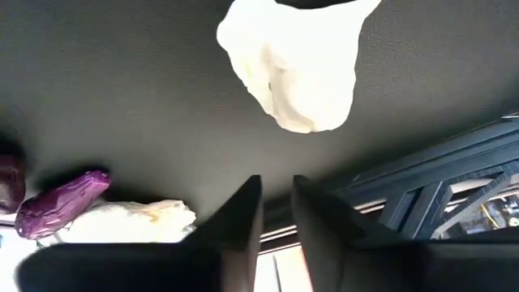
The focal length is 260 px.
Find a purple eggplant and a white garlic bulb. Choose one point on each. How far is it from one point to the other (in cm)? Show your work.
Purple eggplant: pixel (61, 203), depth ≈ 12.4 cm
White garlic bulb: pixel (296, 65), depth ≈ 6.3 cm
Difference in the image plane ≈ 11.4 cm
Depth difference = 12.4 - 6.3 = 6.1 cm
Total distance = √(difference in the image plane² + depth difference²) = √(11.4² + 6.1²) = 12.9 cm
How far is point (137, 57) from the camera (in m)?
0.075
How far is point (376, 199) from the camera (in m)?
0.151
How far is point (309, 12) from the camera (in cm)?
6.3
